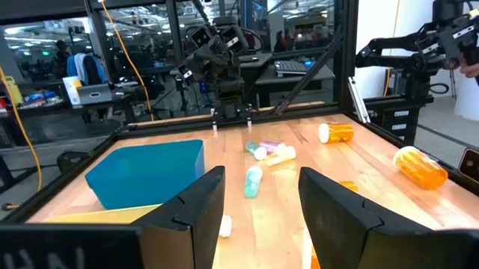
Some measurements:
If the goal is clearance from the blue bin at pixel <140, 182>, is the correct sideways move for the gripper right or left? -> Right.
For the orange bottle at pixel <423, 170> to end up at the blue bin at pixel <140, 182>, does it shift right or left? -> Left.
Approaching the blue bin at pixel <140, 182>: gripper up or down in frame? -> Down.
